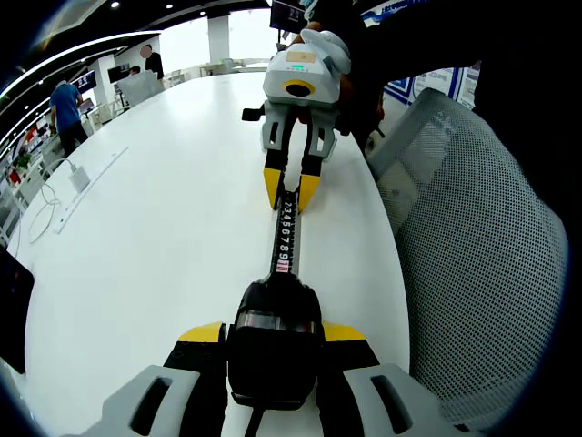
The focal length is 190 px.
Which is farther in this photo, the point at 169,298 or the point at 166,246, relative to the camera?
the point at 166,246

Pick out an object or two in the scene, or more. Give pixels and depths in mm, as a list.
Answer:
- blade (284,238): 204 mm
- case (275,336): 79 mm

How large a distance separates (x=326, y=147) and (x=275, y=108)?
0.076 m

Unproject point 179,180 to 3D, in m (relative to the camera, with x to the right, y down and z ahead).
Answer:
(-0.161, -0.077, 0.270)

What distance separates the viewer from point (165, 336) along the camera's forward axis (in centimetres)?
13.7

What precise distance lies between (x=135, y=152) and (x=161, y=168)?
163mm

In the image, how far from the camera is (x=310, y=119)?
7.75 inches

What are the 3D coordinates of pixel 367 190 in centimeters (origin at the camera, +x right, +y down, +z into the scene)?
(13.2, -5.9, 27.0)

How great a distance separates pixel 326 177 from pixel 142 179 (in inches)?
12.59

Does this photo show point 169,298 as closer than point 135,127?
Yes

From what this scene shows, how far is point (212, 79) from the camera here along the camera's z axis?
3.395ft

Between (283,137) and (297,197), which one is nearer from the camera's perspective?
(283,137)

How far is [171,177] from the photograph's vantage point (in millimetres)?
274

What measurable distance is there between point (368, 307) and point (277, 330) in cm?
12.4

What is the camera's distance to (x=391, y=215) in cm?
27.4

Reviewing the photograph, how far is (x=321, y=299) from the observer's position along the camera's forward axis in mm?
170

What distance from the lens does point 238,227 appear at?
0.715ft

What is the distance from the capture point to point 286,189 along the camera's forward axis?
26.0 cm
